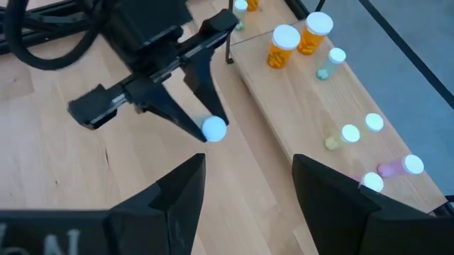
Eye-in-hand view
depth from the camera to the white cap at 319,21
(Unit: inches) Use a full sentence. The camera is separated from the white cap at 319,21 by 15.2in.
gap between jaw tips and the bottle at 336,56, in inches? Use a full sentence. The bottle at 336,56 sits 13.2in from the gripper's fingertips.
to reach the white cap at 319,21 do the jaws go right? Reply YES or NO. YES
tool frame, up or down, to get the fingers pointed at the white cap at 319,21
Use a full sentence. In the tool frame, the vertical direction toward the white cap at 319,21 is up.
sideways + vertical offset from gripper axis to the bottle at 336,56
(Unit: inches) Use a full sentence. The in-plane displacement from the gripper axis to the bottle at 336,56 amounts to 6.6in to the right and 1.1in up.
